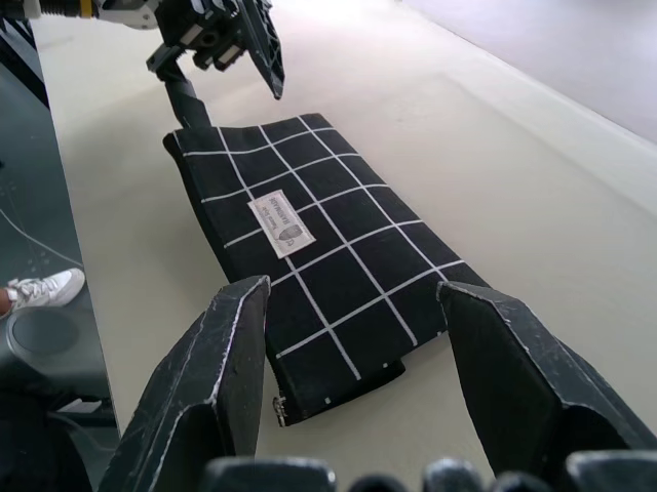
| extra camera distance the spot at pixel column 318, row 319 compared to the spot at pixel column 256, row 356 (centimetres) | 12.5 |
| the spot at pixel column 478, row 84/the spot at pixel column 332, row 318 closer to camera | spot at pixel column 332, row 318 |
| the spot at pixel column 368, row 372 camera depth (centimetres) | 18.9 |
